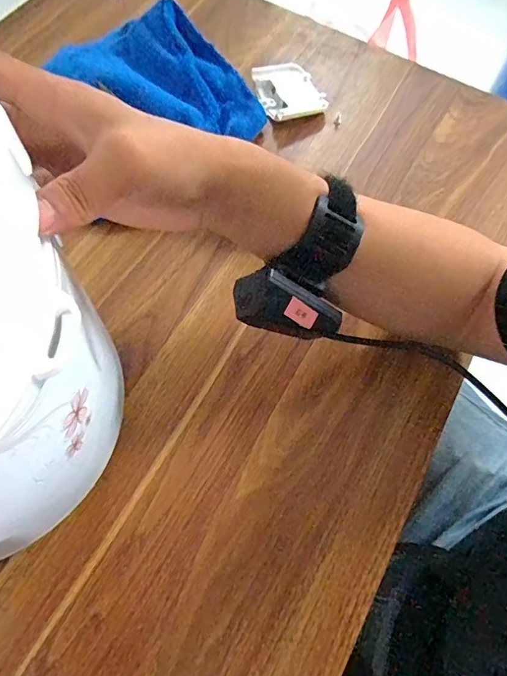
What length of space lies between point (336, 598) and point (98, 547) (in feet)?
0.538

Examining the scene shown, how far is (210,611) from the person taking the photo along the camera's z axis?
0.990ft

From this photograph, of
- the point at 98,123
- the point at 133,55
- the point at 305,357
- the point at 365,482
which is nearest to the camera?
the point at 98,123

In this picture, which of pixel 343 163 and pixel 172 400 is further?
pixel 343 163

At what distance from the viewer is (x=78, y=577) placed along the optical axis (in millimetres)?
307

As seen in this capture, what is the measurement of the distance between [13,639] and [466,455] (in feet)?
1.419

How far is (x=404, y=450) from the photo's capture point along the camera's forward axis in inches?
13.78

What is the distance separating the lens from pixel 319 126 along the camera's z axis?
48.6 centimetres

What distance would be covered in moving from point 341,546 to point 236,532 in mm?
74

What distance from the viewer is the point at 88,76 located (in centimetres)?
42.7

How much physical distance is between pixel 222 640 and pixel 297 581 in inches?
2.34

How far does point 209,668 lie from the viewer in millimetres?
288

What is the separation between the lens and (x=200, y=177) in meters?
0.230

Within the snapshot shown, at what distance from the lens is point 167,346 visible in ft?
1.235

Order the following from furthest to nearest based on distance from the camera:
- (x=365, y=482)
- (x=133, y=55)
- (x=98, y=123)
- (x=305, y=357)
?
(x=133, y=55)
(x=305, y=357)
(x=365, y=482)
(x=98, y=123)

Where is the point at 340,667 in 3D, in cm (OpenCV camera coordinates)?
(5.5, 20.9, 28.9)

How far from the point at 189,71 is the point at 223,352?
26.1 centimetres

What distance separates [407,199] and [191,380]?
272 mm

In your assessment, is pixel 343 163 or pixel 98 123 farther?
pixel 343 163

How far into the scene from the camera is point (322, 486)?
1.107ft

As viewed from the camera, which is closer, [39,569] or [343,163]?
[39,569]

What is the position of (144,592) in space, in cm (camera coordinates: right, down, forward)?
(-7.1, 16.8, 30.4)

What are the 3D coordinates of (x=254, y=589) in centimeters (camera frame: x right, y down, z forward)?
(0.0, 16.8, 30.8)
